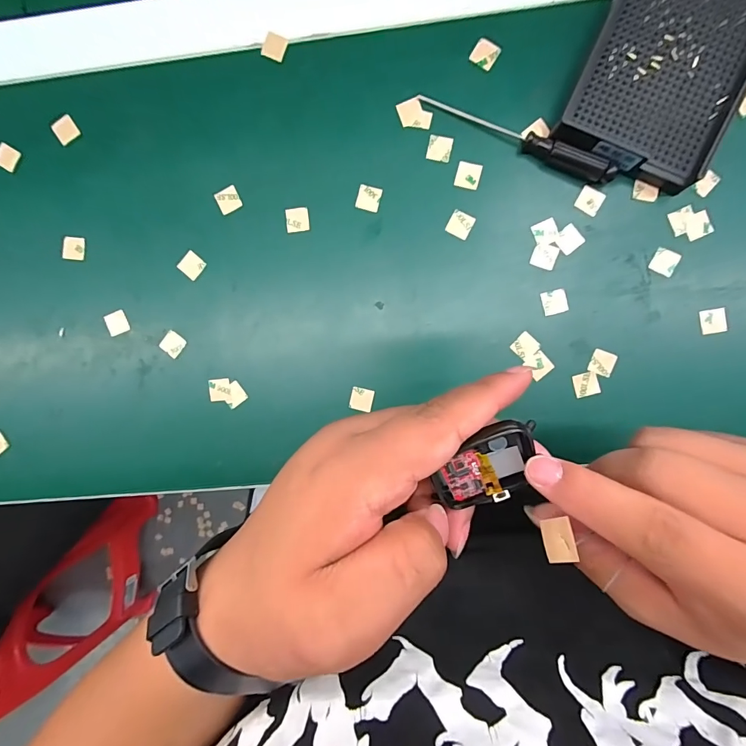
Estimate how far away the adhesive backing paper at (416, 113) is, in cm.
26.5
